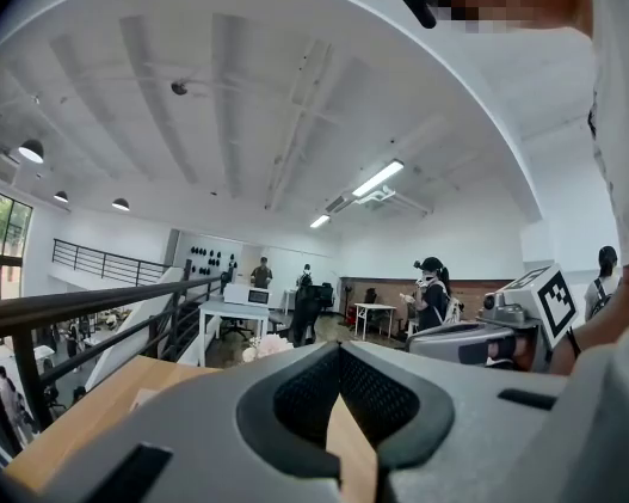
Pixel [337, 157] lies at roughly 10.3 feet from the camera.
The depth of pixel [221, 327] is 10.0 feet.
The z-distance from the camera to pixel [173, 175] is 15.1 feet.
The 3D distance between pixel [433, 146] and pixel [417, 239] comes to 6.3 feet.
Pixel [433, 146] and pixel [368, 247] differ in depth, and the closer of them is pixel [433, 146].
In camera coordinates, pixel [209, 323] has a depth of 9.3 feet.
